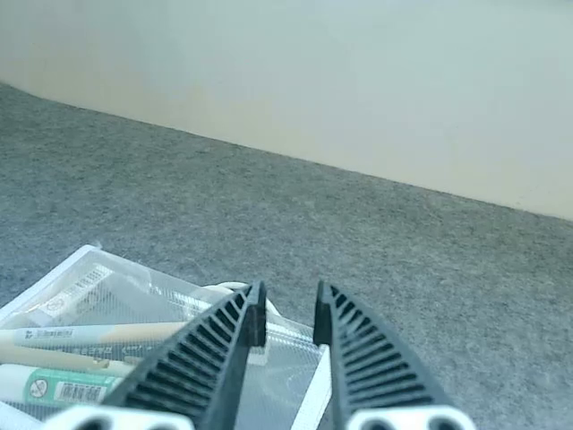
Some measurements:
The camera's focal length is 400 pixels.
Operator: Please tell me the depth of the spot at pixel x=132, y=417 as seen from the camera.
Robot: 3 inches
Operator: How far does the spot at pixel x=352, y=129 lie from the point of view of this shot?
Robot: 19 inches
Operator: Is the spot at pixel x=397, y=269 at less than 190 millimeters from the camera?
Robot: No
